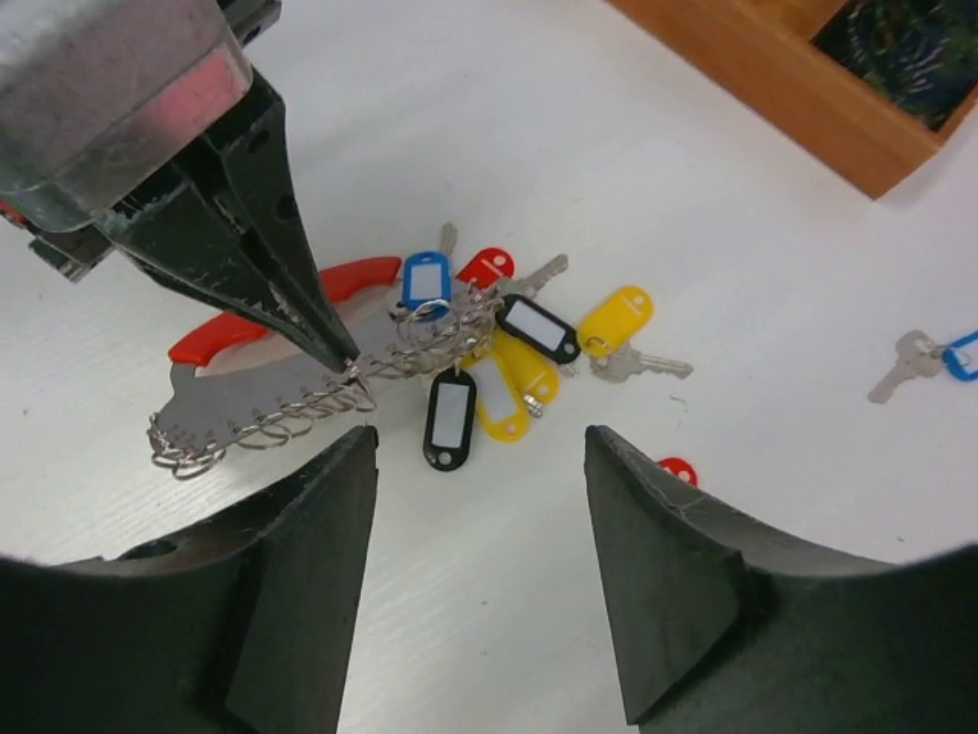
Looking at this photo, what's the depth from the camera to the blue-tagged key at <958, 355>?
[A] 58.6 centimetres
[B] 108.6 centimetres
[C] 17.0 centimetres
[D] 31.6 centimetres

[D]

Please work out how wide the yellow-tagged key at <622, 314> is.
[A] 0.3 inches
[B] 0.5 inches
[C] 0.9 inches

[C]

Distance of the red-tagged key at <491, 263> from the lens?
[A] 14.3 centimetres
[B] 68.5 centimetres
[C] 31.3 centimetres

[C]

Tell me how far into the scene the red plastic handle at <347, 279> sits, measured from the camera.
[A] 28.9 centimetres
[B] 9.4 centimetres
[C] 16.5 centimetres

[A]

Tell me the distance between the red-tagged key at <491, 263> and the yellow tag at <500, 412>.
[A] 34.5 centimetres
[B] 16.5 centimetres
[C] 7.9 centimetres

[C]

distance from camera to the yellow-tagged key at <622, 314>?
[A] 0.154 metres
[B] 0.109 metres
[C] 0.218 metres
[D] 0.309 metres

[D]

